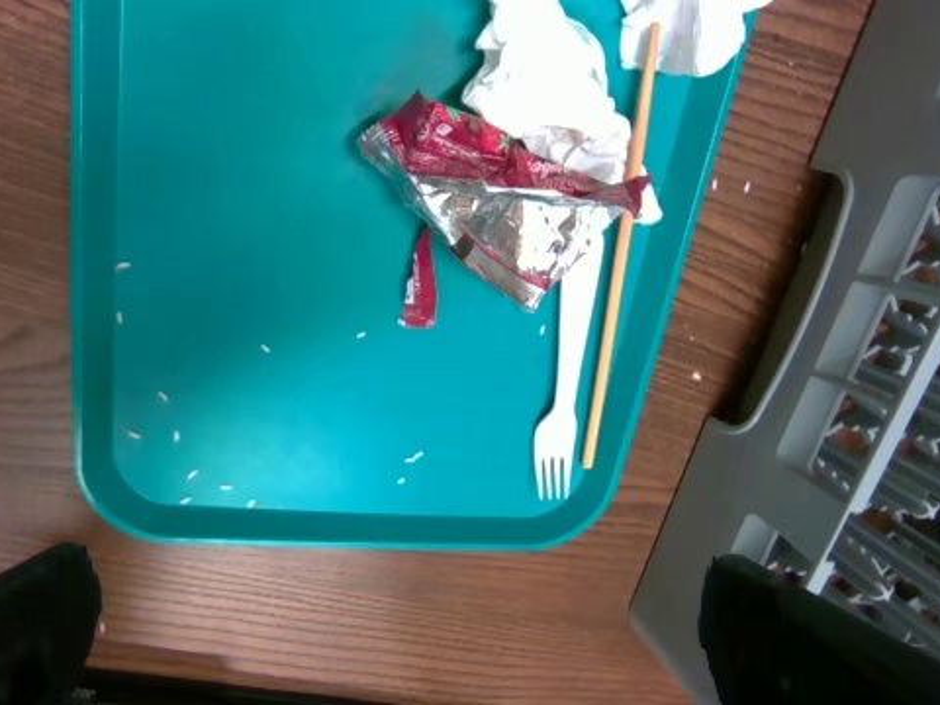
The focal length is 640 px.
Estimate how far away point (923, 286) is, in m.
0.289
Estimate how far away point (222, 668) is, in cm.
39.9
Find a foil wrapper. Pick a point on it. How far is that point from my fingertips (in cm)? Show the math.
Where the fingertips would meet: at (396, 579), depth ≈ 9.5 cm
Foil wrapper: at (523, 218), depth ≈ 30.5 cm
Ahead = object depth − fingertip depth = 30.5 − 9.5 = 21.0 cm
Right of the fingertips ≈ 5.9 cm
Down from the fingertips ≈ -9.9 cm
Distance = √(ahead² + right² + down²) = √(21.0² + 5.9² + (-9.9)²) = 24.0 cm
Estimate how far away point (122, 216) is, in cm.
29.5
